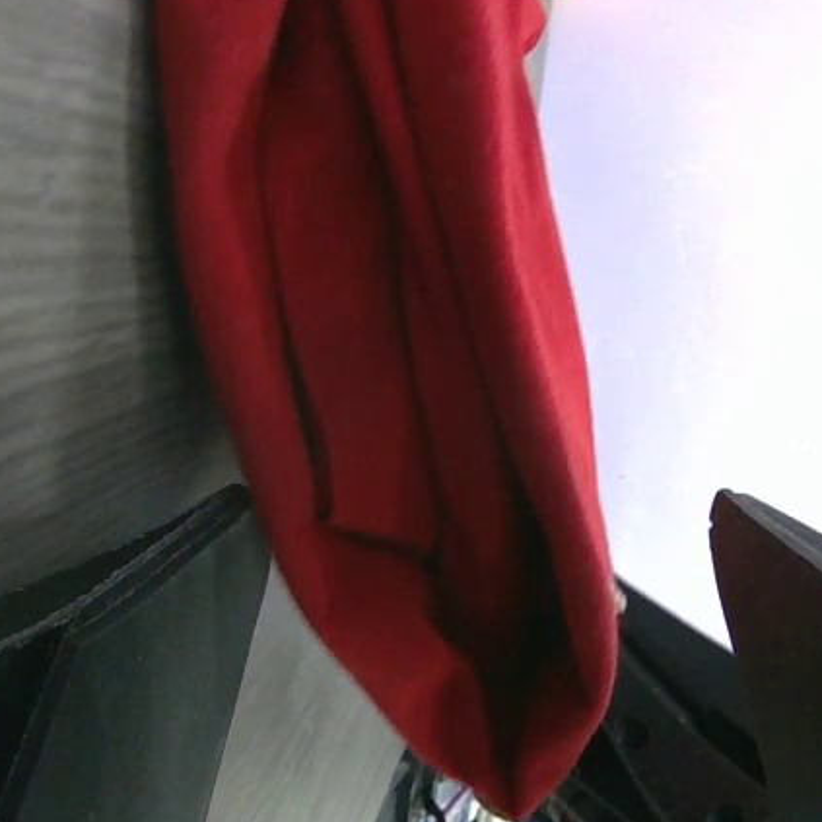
- Say how far the tool tip is from the red cloth at column 381, row 296. In m, please. No need to be exact. Tell me briefly.
- Distance is 0.05 meters.
